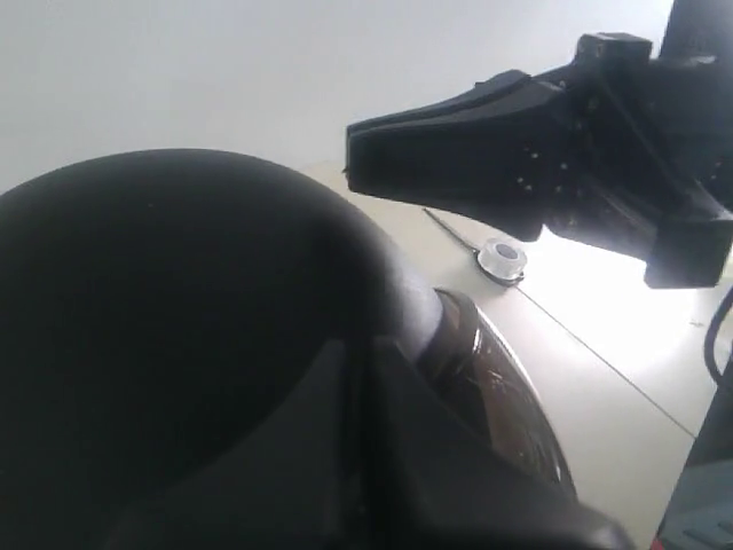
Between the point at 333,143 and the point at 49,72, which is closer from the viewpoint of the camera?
the point at 49,72

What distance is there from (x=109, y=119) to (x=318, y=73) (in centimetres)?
27.6

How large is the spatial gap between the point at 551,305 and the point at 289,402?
2.847 feet

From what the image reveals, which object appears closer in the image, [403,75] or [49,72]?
[49,72]

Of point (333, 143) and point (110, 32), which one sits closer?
point (110, 32)

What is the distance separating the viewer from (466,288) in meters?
0.86

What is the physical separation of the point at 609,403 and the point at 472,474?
0.80 metres

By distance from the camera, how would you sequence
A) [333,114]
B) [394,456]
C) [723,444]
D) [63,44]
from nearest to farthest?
[394,456] < [63,44] < [333,114] < [723,444]

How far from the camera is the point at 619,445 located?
725 mm

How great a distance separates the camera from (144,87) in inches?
23.28

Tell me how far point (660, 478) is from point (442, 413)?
2.499 ft

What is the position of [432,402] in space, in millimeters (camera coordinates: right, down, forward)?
(11, 24, 89)

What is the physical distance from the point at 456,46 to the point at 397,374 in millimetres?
900

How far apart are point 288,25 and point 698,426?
2.509 ft

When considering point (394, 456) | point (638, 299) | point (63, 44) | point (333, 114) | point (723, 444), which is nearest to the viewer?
point (394, 456)

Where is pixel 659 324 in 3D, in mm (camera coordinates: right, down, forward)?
(493, 126, 951)

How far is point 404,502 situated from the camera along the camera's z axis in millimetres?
60

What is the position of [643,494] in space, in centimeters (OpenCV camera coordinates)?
(33.3, 29.2, 68.0)

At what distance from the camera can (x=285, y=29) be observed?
66.0 centimetres

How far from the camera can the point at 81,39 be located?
1.683 feet

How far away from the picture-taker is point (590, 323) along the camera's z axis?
2.933ft

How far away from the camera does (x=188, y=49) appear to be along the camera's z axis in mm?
593

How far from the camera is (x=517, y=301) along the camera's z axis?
0.88m
